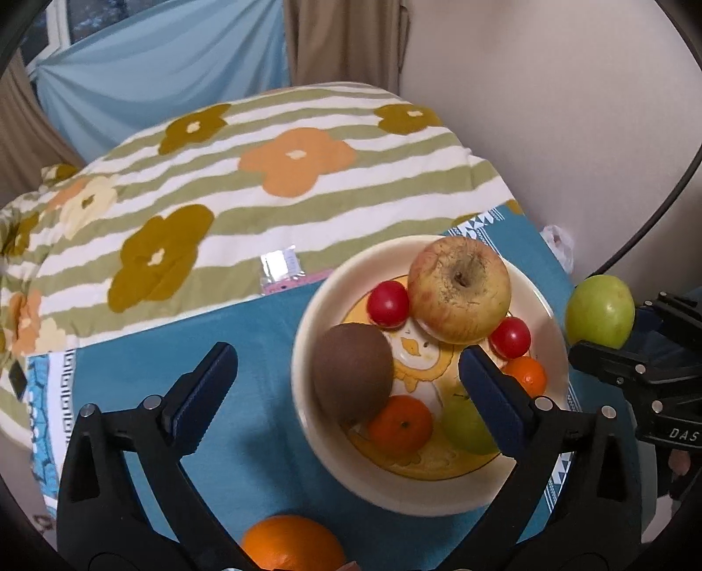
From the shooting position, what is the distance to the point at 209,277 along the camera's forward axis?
0.413m

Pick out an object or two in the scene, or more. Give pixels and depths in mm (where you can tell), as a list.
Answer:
- plate [303,395]: 138 mm
- blue cloth [124,366]
- kiwi [352,371]: 139 mm
- cherry tomato [387,303]: 177 mm
- large yellow-red apple [459,289]: 146 mm

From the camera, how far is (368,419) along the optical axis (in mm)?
136

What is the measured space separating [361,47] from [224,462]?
4.763 ft

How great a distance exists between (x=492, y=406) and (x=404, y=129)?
30.65 inches

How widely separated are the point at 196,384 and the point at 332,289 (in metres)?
0.115

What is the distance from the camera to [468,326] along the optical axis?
142 millimetres

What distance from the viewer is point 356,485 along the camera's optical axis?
0.110m

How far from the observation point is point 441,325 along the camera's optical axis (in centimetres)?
14.9

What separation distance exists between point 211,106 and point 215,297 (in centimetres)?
80.7

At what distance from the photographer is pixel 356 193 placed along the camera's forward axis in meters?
0.557

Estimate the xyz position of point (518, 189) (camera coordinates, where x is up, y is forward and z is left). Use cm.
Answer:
(25.5, 72.4, -54.5)

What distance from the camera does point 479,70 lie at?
645 mm

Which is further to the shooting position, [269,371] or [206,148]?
[206,148]

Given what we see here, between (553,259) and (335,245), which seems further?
(335,245)

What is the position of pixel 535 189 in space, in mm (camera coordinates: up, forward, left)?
(239, 659, -566)

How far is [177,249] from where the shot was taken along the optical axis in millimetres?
457
